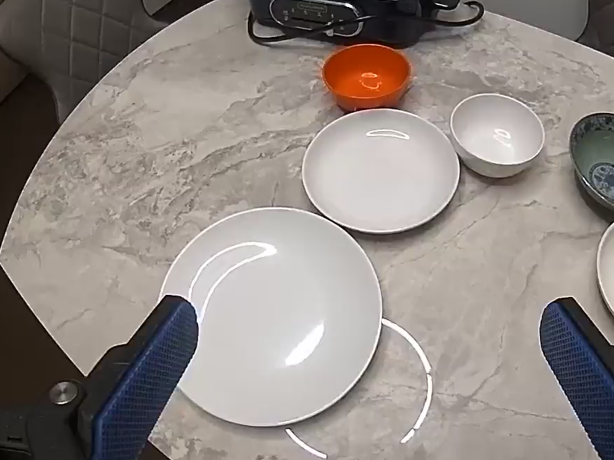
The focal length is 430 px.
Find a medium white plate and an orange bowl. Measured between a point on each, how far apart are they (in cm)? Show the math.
Medium white plate: at (381, 169), depth ≈ 49.1 cm
Orange bowl: at (367, 76), depth ≈ 56.5 cm
Offset in the image plane ≈ 12.8 cm
Depth offset = 56.5 - 49.1 = 7.4 cm
Straight-line distance = sqrt(offset in the image plane^2 + depth offset^2) = sqrt(12.8^2 + 7.4^2) = 14.8 cm
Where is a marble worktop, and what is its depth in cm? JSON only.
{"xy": [137, 152], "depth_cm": 52.5}
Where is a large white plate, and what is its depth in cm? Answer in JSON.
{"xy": [273, 317], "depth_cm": 39.0}
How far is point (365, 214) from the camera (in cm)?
45.6
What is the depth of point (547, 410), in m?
0.320
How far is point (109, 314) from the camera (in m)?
0.389
